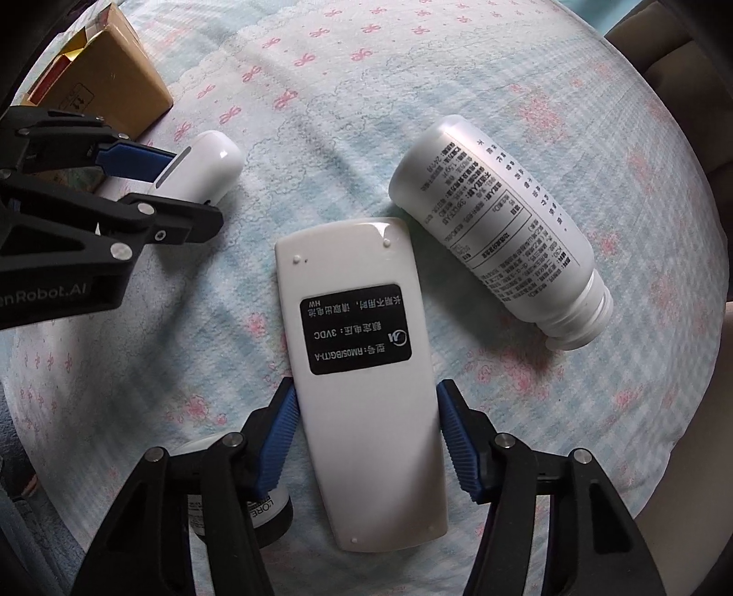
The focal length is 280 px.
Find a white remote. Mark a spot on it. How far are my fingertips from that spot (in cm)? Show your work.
Where the fingertips would meet: pixel (369, 391), depth ≈ 12.9 cm
White remote: pixel (347, 278), depth ≈ 10.6 cm
Forward = object depth - fingertip depth = 10.6 - 12.9 = -2.3 cm
Right of the fingertips ≈ -0.8 cm
Down from the fingertips ≈ -5.0 cm
Total distance = √(forward² + right² + down²) = √((-2.3)² + (-0.8)² + (-5.0)²) = 5.6 cm
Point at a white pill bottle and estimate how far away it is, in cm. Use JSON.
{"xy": [469, 193], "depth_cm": 8.4}
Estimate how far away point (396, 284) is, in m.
0.105
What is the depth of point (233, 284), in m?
0.124
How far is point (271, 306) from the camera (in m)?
0.124
